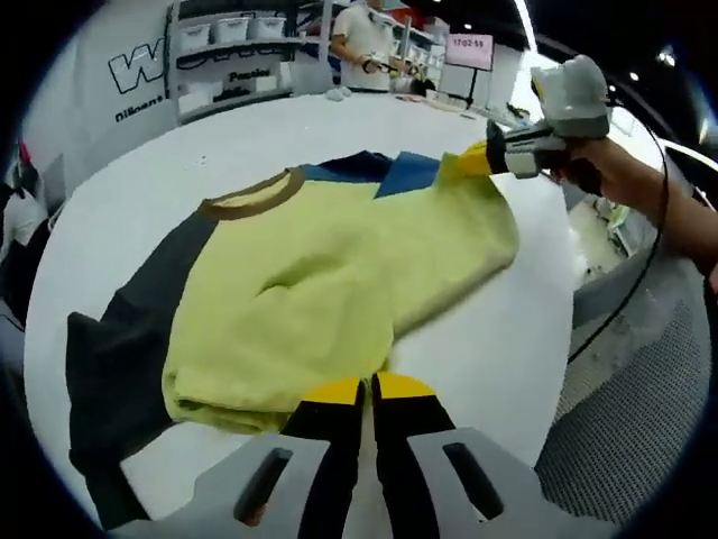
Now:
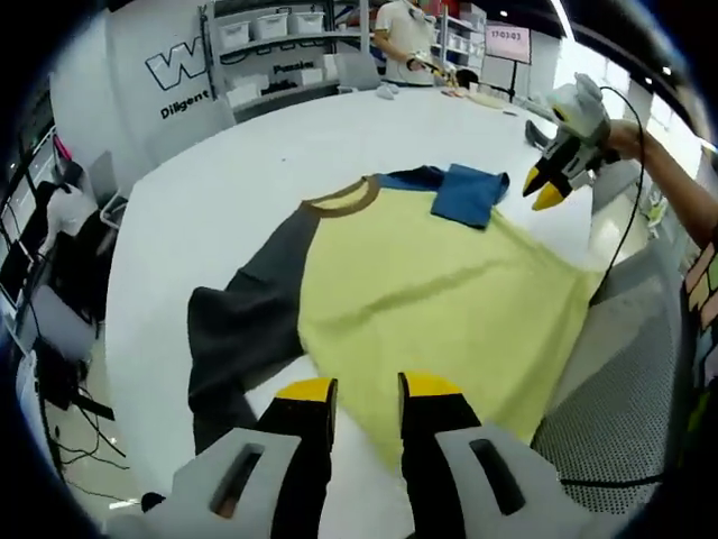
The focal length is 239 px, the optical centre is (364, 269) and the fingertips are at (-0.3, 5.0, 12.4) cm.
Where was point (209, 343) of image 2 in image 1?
[84, 386]
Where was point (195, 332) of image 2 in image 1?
[71, 371]
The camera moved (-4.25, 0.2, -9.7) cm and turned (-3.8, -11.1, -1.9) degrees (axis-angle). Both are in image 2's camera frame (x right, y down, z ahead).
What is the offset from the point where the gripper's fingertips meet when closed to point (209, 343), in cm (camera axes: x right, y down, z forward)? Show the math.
Same point in image 1: (84, 386)
Lens distortion: too large to triangulate
Estimated depth ≈ 20.2 cm
Right of the camera ≈ -16.2 cm
Down from the camera ≈ 7.7 cm
Offset = (right, down, depth) - fingertips = (-16.2, 7.7, 20.2) - (-0.3, 5.0, 12.4) = (-15.9, 2.7, 7.8) cm
Would the fingertips close on that exact spot? no
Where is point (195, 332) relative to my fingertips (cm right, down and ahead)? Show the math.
Same point in image 1: (71, 371)
Lens distortion: too large to triangulate
Estimated depth ≈ 20.8 cm
Right of the camera ≈ -18.6 cm
Down from the camera ≈ 7.0 cm
Offset = (right, down, depth) - fingertips = (-18.6, 7.0, 20.8) - (-0.3, 5.0, 12.4) = (-18.3, 2.0, 8.4) cm
Would the fingertips close on that exact spot? no
